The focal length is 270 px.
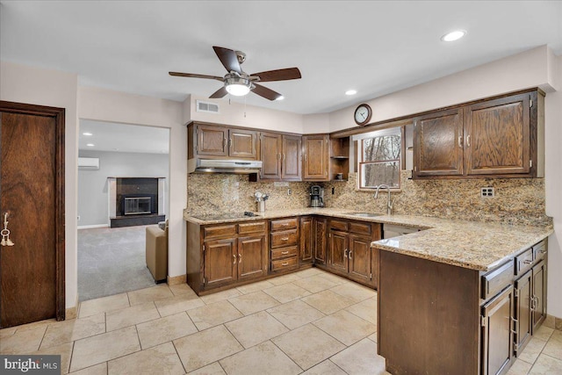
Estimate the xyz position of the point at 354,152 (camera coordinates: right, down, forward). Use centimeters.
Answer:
(124, -59, 454)

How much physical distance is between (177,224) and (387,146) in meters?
3.32

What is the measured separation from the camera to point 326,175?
14.7 ft

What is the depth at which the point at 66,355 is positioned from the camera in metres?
2.18

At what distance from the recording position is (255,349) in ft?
7.34

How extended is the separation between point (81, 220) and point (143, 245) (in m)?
3.86

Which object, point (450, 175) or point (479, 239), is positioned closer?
point (479, 239)

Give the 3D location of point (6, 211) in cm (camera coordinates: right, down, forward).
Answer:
(-263, 23, 258)

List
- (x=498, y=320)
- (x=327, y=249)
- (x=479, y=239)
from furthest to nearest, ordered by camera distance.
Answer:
(x=327, y=249) → (x=479, y=239) → (x=498, y=320)

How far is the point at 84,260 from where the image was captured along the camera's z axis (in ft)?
16.2

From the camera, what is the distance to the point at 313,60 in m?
2.65

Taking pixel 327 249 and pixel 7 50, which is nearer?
pixel 7 50

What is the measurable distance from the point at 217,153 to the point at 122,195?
687 cm

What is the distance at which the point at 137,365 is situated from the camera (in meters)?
2.04

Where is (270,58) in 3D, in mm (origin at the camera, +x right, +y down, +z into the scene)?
(-105, -1237, 2578)

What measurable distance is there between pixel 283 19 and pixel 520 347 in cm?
304

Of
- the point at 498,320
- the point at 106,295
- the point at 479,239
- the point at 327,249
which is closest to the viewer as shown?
the point at 498,320

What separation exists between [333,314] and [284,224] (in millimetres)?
1494

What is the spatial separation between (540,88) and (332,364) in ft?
9.83

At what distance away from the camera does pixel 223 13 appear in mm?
1908

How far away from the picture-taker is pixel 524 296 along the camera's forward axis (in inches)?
80.6

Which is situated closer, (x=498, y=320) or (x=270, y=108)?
(x=498, y=320)

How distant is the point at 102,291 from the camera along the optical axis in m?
3.51
